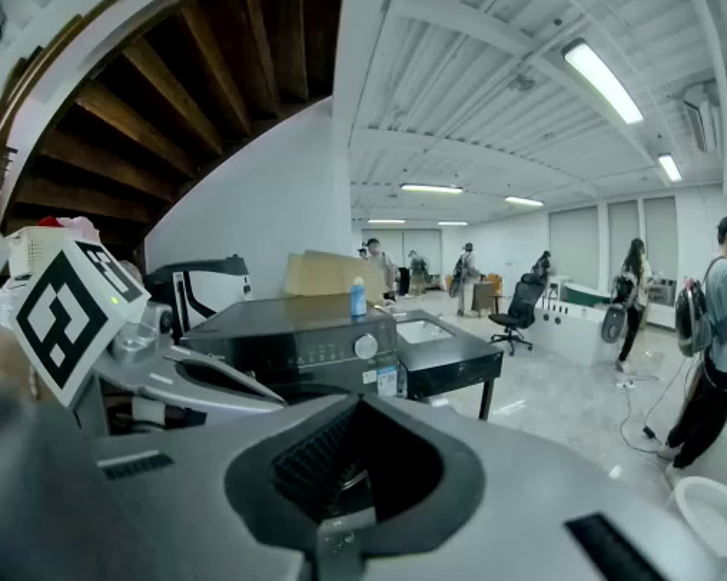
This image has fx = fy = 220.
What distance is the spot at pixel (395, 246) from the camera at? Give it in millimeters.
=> ~5126 mm.
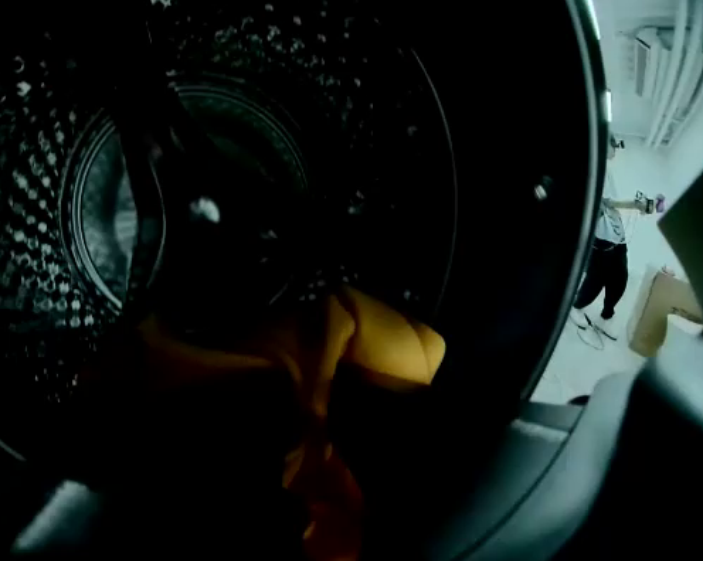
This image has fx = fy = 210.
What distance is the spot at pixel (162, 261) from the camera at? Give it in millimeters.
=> ~308 mm.
